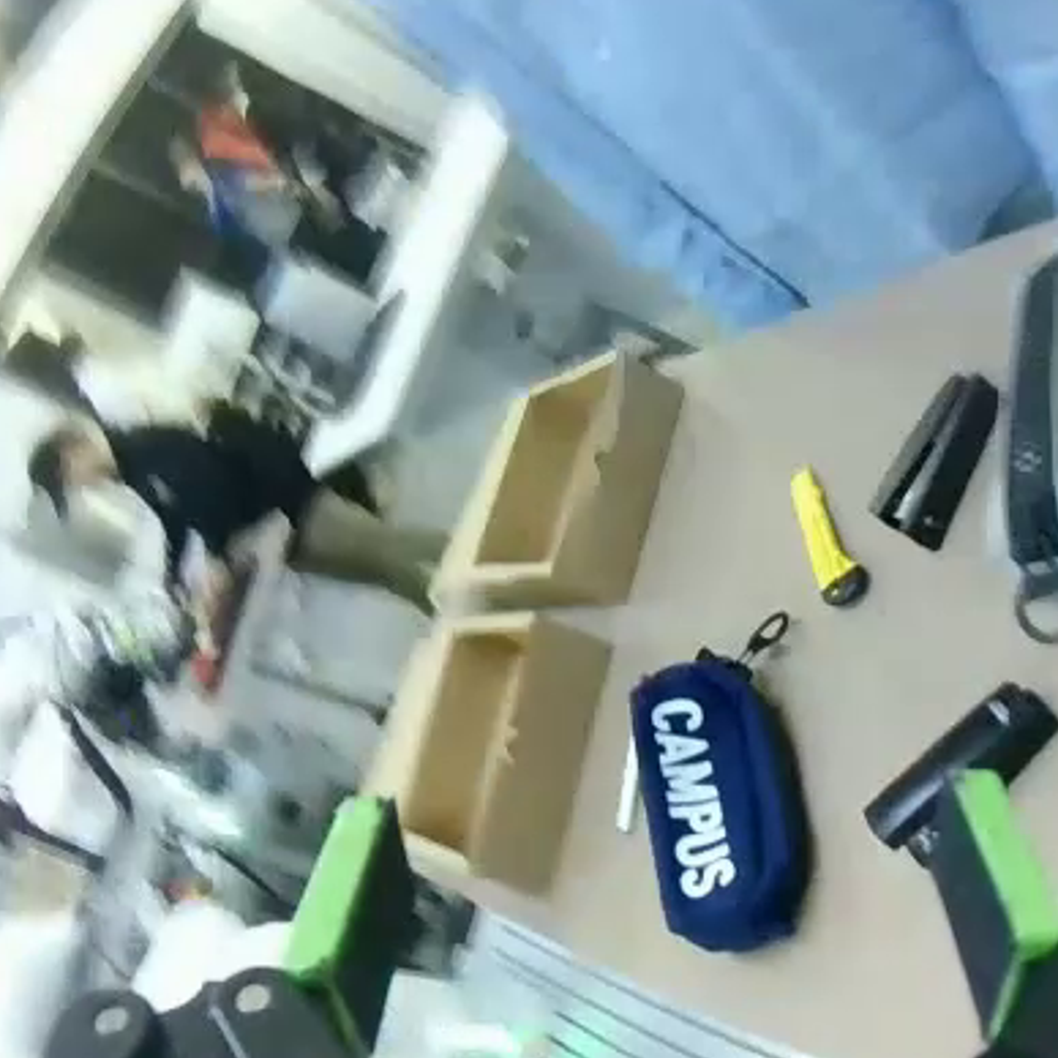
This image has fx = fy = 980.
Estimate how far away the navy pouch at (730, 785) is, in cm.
67.0
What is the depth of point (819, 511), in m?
0.732
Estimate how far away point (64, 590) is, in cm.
540.2
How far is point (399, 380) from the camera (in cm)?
199.8
